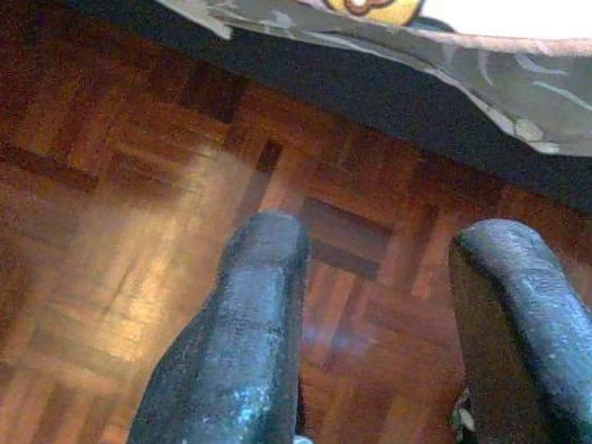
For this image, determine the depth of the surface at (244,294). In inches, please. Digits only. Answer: 2.8
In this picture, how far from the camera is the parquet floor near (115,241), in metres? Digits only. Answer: 0.718
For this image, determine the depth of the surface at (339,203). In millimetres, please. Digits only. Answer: 727
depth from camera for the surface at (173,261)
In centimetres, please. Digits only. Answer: 71.5
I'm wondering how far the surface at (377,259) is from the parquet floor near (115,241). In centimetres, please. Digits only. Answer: 34.6
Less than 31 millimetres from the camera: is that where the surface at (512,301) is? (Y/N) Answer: N
